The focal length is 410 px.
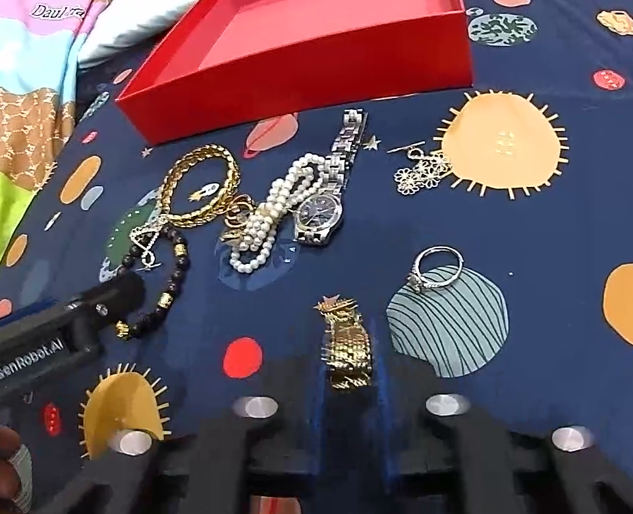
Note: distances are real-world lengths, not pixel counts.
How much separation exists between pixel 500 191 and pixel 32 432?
30.2cm

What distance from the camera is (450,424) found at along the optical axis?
72 mm

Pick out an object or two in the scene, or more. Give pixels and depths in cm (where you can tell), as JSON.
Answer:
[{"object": "gold watch", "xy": [347, 345], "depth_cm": 12.5}, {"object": "blue cloth", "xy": [577, 247], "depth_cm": 14.5}, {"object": "flower charm", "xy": [419, 171], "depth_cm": 19.4}, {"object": "silver watch", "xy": [327, 187], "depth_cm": 20.4}, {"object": "pearl strand", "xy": [275, 207]}, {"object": "ring", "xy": [436, 266]}]

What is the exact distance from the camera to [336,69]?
21.4 cm

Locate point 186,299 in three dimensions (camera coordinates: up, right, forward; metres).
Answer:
(-0.023, -0.068, 0.205)

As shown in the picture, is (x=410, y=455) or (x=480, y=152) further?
(x=480, y=152)

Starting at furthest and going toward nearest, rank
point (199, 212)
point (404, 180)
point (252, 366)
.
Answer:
1. point (199, 212)
2. point (404, 180)
3. point (252, 366)

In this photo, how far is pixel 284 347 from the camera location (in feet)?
0.565

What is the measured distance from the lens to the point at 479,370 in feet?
0.454

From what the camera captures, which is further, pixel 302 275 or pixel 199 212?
pixel 199 212

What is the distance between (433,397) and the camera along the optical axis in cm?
8.1

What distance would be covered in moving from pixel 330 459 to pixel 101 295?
4.49 inches

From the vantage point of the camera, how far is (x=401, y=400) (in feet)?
0.278

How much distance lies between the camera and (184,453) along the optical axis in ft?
0.235

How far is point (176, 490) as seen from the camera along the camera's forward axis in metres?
0.068

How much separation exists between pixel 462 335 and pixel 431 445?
0.083m

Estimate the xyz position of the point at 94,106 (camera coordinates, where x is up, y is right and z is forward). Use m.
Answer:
(0.177, -0.276, 0.422)

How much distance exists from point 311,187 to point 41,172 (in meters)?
0.411
